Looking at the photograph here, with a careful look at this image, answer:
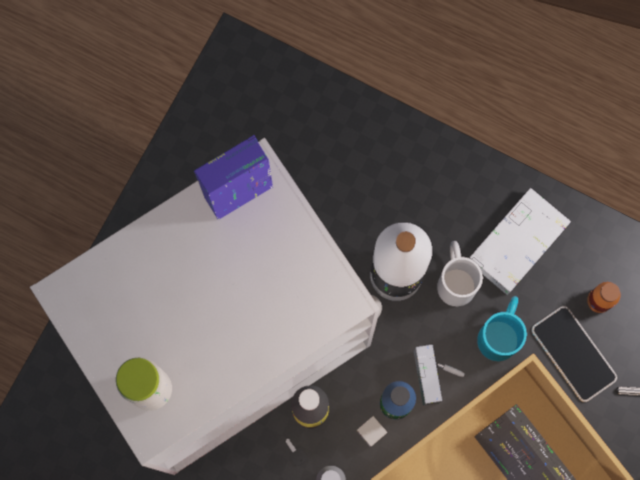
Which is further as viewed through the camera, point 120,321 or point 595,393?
point 595,393

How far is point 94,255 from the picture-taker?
2.046 metres

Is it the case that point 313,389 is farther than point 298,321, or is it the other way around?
point 313,389

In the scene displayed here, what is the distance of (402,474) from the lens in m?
2.413

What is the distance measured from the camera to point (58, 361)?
2.453 metres

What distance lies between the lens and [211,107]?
2.536 meters

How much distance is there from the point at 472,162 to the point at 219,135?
0.442 meters

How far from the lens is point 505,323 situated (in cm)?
245.9

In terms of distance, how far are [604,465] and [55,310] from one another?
0.947m

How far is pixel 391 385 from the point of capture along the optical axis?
232.5 centimetres

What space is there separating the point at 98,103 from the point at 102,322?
145.2 cm

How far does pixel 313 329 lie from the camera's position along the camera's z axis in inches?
79.74

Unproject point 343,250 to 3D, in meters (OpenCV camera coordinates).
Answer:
(0.040, 0.018, 2.488)

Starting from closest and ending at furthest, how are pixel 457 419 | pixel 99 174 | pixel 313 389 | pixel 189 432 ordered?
pixel 189 432 → pixel 313 389 → pixel 457 419 → pixel 99 174

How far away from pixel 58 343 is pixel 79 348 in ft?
1.481

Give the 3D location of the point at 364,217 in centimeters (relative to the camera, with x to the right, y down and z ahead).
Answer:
(7.7, -3.9, 249.8)

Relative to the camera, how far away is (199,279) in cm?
203.9

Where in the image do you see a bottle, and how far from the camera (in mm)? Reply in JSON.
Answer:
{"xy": [397, 400], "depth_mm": 2282}
